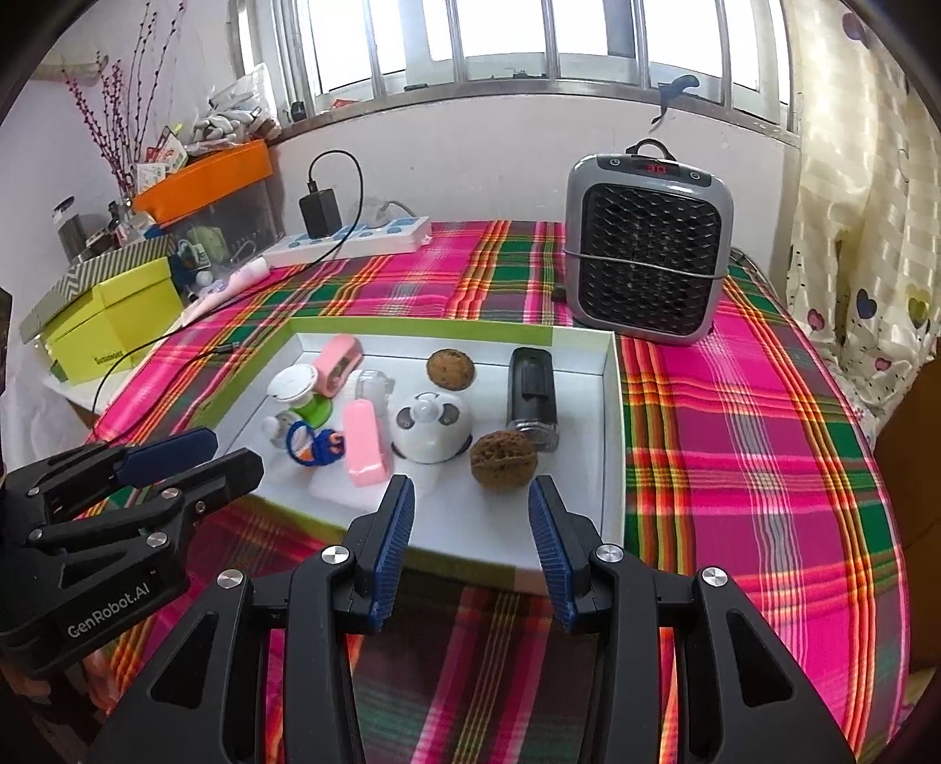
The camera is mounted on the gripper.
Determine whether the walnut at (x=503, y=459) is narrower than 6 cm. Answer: yes
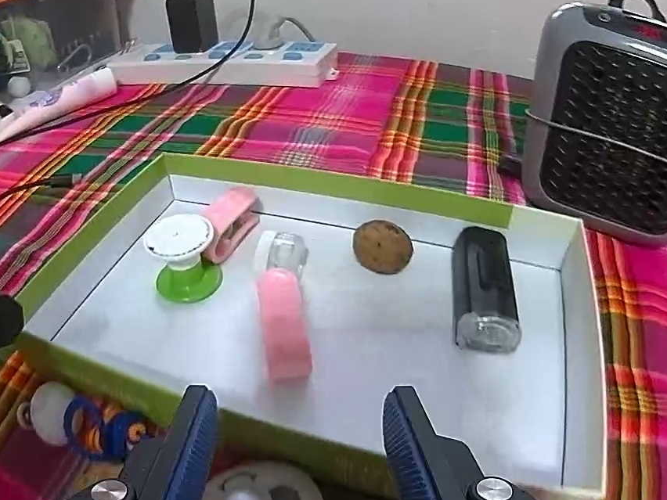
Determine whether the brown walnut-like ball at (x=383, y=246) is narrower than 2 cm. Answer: no
